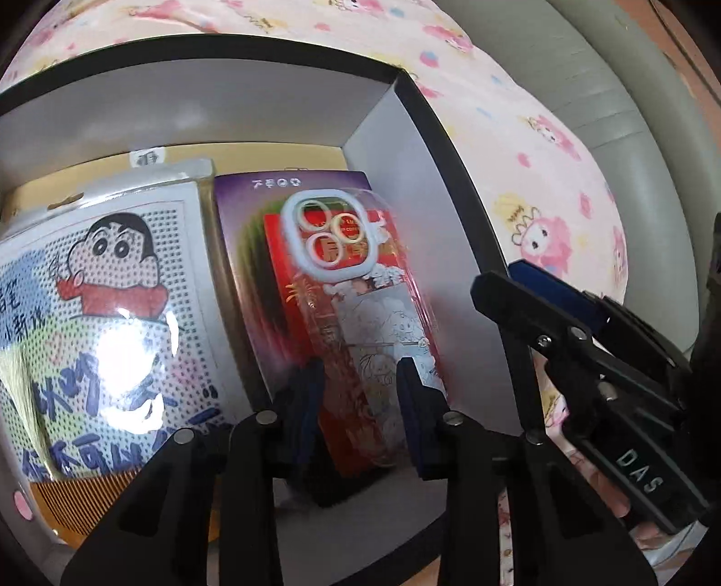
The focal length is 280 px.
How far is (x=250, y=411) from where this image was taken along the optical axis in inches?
4.31

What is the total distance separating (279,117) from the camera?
0.488 feet

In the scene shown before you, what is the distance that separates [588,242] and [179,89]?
1.228 ft

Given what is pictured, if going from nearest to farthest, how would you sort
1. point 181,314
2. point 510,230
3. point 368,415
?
point 181,314 → point 368,415 → point 510,230

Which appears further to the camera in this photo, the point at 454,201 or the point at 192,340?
the point at 454,201

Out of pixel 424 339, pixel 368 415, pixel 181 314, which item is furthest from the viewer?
pixel 424 339

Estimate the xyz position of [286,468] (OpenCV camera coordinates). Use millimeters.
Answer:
(-20, 47, 62)

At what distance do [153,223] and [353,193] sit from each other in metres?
0.115

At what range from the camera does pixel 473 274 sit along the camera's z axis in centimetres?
13.7

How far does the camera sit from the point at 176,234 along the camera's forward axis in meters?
0.108

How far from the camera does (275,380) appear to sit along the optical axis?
0.390 ft

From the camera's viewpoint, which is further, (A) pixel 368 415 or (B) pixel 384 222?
(B) pixel 384 222

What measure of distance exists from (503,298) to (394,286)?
2.62 inches

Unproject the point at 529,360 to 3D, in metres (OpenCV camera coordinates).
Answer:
(0.084, 0.033, 0.117)

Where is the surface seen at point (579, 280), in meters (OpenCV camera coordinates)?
(0.223, -0.013, 0.220)

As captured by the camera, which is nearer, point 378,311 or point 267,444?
point 267,444

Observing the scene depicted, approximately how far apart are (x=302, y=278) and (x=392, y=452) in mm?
103

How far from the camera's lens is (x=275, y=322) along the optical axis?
0.125 metres

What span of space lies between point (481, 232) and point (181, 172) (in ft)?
0.538

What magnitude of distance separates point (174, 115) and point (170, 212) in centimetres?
6.4

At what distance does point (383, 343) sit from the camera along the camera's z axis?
142mm

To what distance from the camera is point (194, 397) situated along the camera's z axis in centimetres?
9.8

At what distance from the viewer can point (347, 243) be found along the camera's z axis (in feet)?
0.473
